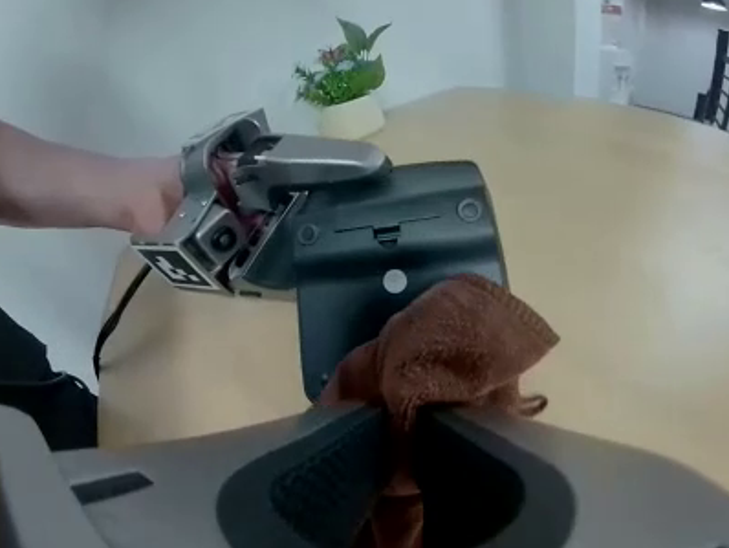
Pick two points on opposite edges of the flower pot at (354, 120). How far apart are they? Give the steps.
Physical span ≈ 13.6 cm
Edges: (318, 130), (382, 111)
Span in the image = √((382 − 318)² + (130 − 111)²) = 67 px
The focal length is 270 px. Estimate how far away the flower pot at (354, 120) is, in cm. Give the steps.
Distance from the camera = focal length × physical span ÷ span in the image = 270 × 13.6 ÷ 67 = 54.8 cm
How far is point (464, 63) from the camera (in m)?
0.838
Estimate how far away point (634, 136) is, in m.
0.369
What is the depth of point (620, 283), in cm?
17.4
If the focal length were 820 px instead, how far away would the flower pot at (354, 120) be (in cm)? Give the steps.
Distance from the camera = focal length × physical span ÷ span in the image = 820 × 13.6 ÷ 67 = 166.4 cm
